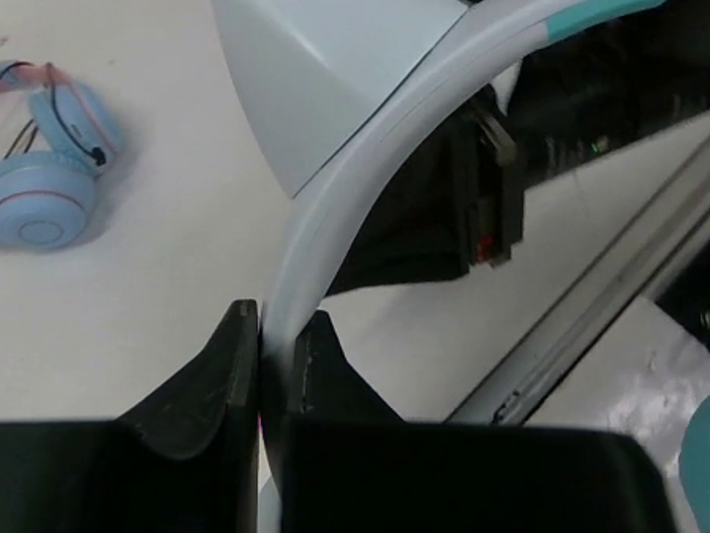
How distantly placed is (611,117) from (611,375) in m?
0.295

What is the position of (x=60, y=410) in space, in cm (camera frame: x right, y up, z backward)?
(-22.7, -11.1, -46.4)

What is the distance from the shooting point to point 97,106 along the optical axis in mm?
489

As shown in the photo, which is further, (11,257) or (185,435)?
(11,257)

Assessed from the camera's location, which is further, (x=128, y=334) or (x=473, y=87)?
(x=128, y=334)

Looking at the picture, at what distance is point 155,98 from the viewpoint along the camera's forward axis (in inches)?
22.42

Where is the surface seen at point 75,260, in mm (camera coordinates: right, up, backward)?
(-237, 5, -508)

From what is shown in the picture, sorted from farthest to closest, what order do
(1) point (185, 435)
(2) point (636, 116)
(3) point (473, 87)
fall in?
(2) point (636, 116)
(3) point (473, 87)
(1) point (185, 435)

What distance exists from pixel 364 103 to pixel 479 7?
2.8 cm

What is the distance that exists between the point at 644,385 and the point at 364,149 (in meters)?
0.452

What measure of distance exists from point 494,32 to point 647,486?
88 mm

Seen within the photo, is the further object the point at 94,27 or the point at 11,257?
the point at 94,27

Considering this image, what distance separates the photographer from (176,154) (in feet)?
1.803

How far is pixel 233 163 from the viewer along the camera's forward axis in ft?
1.798

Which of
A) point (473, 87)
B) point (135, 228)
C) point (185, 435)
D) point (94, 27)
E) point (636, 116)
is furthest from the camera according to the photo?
point (94, 27)

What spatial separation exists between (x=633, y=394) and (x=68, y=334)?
44.3 centimetres

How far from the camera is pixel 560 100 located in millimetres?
246

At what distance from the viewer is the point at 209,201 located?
0.534m

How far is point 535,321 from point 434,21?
42.8 centimetres

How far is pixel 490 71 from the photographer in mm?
109

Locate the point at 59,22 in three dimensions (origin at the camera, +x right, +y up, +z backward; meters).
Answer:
(-0.299, 0.246, -0.597)

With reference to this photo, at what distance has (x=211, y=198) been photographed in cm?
53.5

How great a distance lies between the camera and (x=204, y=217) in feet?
1.732
